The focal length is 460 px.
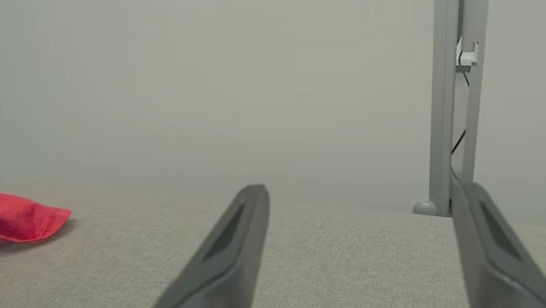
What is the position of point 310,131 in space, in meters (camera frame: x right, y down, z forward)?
(0.061, -0.037, 0.757)

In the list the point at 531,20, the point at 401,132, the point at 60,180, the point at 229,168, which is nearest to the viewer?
the point at 531,20

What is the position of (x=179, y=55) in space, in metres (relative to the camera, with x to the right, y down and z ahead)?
(-0.153, -0.165, 0.789)

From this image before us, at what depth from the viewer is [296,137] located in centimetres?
77.0

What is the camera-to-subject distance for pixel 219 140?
825 mm

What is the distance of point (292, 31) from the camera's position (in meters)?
0.704

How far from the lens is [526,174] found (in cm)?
65.7

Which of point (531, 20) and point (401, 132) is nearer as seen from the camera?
point (531, 20)

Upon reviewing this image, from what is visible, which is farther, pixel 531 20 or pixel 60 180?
pixel 60 180

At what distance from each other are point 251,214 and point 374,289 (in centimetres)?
26.9

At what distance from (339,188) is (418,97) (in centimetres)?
20.9

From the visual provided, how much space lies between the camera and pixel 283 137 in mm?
779

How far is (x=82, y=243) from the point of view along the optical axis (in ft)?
1.499

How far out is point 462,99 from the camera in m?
0.657

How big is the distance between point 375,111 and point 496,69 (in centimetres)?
19.2

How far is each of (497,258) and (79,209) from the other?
0.528 metres

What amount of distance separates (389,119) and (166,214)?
0.368 m

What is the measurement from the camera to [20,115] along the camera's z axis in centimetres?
95.7

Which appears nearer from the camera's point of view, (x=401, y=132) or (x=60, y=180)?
(x=401, y=132)

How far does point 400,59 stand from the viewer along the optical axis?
0.661 metres

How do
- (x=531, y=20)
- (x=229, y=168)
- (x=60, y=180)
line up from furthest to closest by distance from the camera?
(x=60, y=180)
(x=229, y=168)
(x=531, y=20)

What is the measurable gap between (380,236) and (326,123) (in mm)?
346

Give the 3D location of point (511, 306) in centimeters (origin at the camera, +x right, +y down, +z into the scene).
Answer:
(3.9, 2.5, 7.1)
